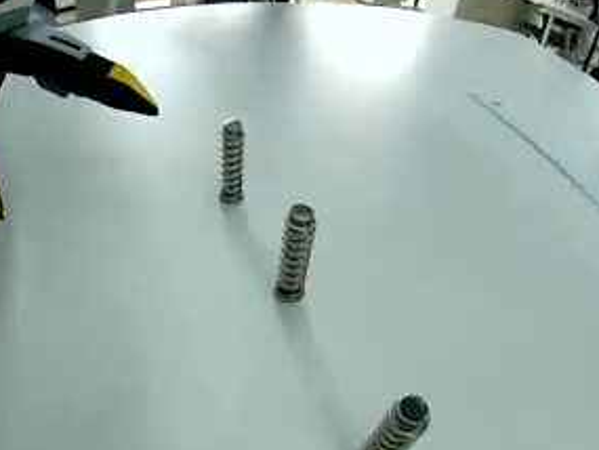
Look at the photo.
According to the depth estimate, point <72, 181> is 30.9 cm from the camera.
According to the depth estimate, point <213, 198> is 30.7 cm from the camera.
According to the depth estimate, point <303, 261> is 22.7 cm from the camera.
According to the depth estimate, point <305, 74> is 50.4 cm from the camera.
